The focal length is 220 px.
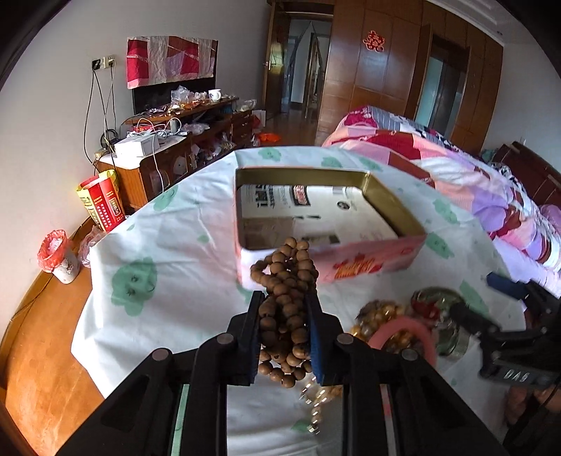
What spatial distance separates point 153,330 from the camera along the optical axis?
125 mm

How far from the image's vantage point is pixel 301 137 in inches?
99.95

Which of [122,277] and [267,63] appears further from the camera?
[267,63]

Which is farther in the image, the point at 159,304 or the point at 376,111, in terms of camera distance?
the point at 376,111

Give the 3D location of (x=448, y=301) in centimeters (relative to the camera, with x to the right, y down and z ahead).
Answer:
(16.6, 6.0, 16.3)

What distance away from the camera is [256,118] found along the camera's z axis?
242.2cm

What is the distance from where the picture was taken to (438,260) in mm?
231

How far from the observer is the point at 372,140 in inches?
31.59

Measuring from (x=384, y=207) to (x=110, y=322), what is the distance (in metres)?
0.33

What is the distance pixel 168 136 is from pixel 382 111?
1701 mm

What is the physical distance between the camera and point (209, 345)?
0.07m

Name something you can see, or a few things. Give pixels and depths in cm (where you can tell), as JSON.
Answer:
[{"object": "small bin", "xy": [61, 260]}, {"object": "open pink tin box", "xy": [351, 260], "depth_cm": 18.2}, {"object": "red carton", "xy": [103, 203], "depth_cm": 85.3}, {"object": "cluttered wooden cabinet", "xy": [168, 154], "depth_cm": 98.6}]

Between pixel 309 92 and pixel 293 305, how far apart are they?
4.68 meters

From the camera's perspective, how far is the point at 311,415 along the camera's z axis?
106 millimetres

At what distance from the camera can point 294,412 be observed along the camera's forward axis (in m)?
0.11

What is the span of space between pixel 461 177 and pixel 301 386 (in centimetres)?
85.8

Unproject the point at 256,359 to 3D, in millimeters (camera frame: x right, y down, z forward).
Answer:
(-10, 46, 75)

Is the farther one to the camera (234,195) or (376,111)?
(376,111)
